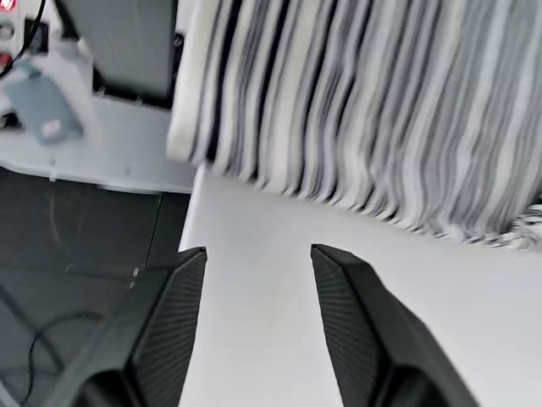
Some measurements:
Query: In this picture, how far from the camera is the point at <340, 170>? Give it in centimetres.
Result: 11.4cm, roughly.
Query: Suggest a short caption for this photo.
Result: Gripper over a white table with textile
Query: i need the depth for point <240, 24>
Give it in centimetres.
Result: 8.9cm, roughly.
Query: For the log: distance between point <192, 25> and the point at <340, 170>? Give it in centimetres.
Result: Approximately 7.6cm.
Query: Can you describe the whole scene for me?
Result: Two dark gripper fingers reach in from the bottom of the view over a white surface, with a striped textile in grey, white and black lying across the top. To the left are a dark floor with a black cable and another pale surface holding some equipment.
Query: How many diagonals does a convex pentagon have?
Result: A convex pentagon has five diagonals.
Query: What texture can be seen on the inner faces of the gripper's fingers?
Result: They are covered in fine parallel ridges.
